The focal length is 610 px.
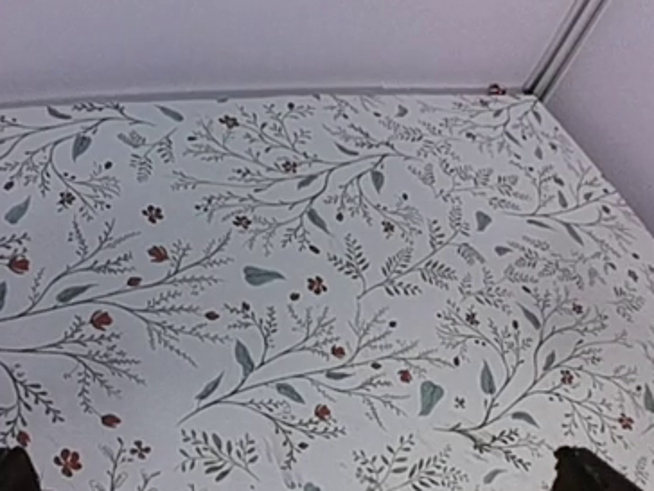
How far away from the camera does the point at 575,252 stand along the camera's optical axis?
2.089 ft

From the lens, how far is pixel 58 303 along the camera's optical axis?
0.394 m

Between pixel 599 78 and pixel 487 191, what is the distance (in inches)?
12.35

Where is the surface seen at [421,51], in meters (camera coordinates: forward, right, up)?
(0.717, 0.117, 0.235)

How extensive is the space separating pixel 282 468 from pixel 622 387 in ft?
1.127

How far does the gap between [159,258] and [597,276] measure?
457mm

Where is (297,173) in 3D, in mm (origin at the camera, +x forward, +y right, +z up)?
(562, -27, 66)

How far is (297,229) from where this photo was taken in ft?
1.695

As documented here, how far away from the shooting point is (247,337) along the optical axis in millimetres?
434

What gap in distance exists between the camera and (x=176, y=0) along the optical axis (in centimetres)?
51.0

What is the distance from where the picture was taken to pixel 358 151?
61.3 cm

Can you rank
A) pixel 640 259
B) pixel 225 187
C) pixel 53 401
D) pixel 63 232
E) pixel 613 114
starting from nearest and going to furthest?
pixel 53 401 → pixel 63 232 → pixel 225 187 → pixel 640 259 → pixel 613 114

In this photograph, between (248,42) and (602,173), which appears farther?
(602,173)

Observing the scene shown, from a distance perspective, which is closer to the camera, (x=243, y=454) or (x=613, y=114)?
(x=243, y=454)

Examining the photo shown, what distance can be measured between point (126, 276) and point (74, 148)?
0.451 ft

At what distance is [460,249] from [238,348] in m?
0.250

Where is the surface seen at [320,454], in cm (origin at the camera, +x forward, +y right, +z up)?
(39.7, -0.3, -14.0)

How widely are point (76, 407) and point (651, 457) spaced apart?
1.574 ft

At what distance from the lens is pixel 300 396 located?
0.419 metres

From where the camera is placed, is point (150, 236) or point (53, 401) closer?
point (53, 401)

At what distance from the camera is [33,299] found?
15.26 inches

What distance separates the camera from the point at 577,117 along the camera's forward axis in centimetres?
83.6

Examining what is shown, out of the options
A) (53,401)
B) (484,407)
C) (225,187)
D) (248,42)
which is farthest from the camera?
(248,42)
